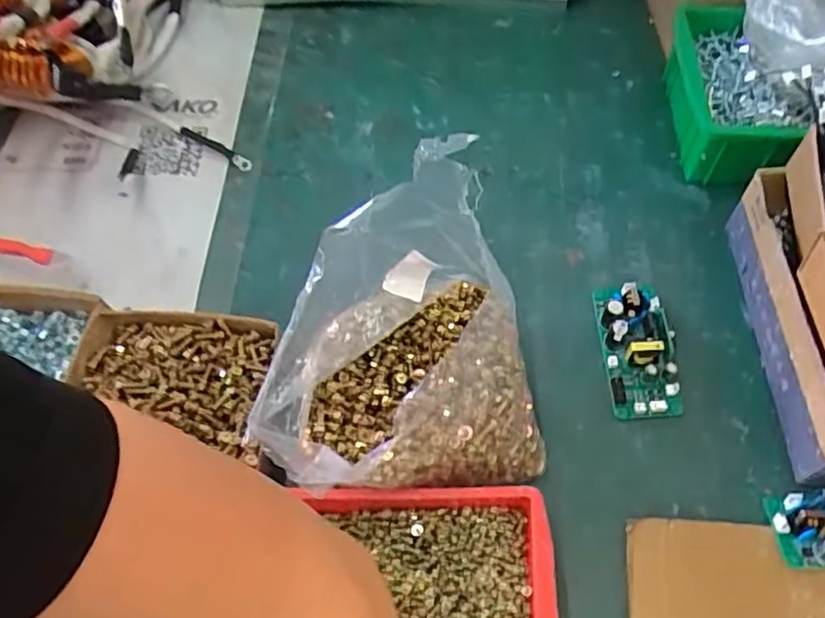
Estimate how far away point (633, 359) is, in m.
0.49
